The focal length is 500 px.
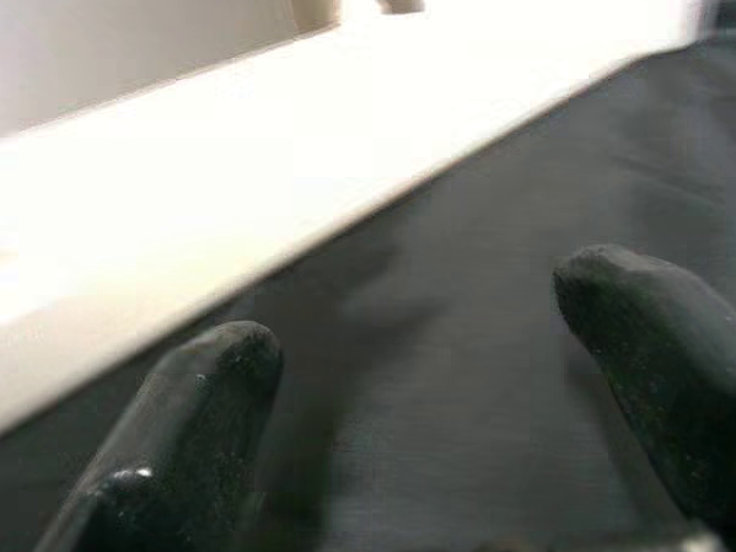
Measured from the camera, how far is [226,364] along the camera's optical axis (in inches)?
3.09

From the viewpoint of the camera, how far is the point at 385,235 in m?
0.196

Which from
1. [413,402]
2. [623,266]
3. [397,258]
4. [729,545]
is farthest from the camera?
[397,258]

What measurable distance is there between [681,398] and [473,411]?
0.062 metres

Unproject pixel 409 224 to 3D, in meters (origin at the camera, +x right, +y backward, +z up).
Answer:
(0.017, -0.199, 0.021)

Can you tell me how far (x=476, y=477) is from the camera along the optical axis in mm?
109

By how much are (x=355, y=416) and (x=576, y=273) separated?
0.065m

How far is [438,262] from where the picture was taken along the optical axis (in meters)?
0.177

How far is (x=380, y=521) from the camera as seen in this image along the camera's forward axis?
106 mm

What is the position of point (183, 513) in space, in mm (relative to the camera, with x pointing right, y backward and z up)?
(-23, -63, -30)

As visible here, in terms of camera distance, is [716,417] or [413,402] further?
[413,402]

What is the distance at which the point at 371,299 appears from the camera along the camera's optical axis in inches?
6.54

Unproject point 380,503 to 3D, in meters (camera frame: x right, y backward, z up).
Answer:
(0.003, -0.109, -0.050)

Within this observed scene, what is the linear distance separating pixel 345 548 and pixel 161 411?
0.056 meters

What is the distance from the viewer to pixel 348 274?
17.9 centimetres

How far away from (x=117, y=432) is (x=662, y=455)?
7.6 cm

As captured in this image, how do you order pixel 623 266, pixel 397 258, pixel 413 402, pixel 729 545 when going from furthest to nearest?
pixel 397 258 > pixel 413 402 > pixel 623 266 > pixel 729 545

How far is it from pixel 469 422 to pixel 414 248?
0.080 metres

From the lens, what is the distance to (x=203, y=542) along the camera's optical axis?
69 mm

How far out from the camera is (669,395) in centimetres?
6.8

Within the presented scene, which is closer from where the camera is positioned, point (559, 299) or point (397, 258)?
point (559, 299)

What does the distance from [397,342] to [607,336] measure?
0.071 m

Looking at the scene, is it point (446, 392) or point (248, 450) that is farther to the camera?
point (446, 392)
